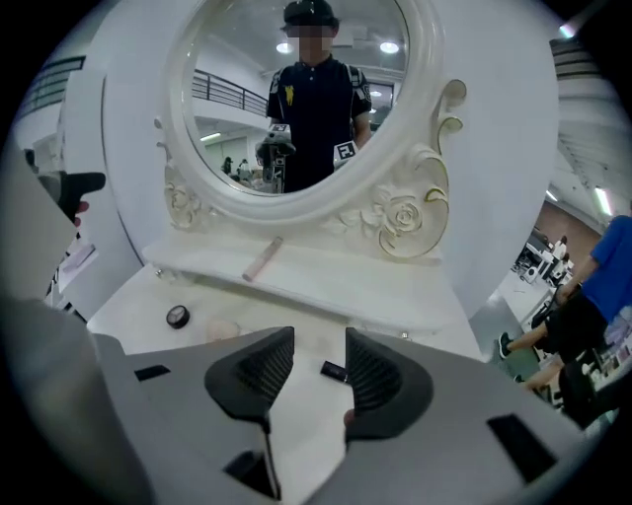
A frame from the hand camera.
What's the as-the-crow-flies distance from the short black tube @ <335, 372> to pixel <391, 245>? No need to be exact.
roughly 230 mm
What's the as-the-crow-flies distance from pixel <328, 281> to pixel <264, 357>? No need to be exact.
roughly 166 mm
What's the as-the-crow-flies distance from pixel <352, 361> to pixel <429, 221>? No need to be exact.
roughly 240 mm
